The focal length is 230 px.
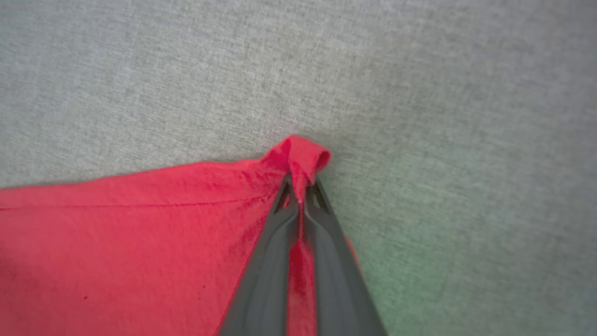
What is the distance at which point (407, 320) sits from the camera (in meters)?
0.10

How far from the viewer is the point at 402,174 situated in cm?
9.0

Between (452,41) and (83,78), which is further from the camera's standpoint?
(83,78)

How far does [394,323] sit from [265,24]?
13.9cm

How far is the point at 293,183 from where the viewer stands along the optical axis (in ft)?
0.28

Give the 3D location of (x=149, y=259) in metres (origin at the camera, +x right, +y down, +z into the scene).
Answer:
(-0.069, 0.044, 0.104)

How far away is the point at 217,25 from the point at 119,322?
0.15m

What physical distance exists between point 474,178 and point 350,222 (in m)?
0.05

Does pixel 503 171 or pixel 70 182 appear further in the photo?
pixel 70 182

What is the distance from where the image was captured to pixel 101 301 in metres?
0.11

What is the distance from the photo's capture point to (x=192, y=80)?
0.10 metres

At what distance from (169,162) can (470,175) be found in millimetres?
126

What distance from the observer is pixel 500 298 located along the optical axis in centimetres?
9.1

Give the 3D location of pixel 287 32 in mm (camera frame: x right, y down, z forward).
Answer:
(-4, -53, 91)

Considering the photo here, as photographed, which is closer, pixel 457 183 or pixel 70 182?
pixel 457 183

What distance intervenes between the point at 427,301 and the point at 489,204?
0.05 meters

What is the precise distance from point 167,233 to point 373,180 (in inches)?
3.70

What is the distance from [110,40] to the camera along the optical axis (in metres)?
0.10

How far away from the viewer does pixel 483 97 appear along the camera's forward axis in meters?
0.09

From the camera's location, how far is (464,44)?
8.4 centimetres

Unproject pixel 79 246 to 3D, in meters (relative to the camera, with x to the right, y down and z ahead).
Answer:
(-0.109, 0.041, 0.108)
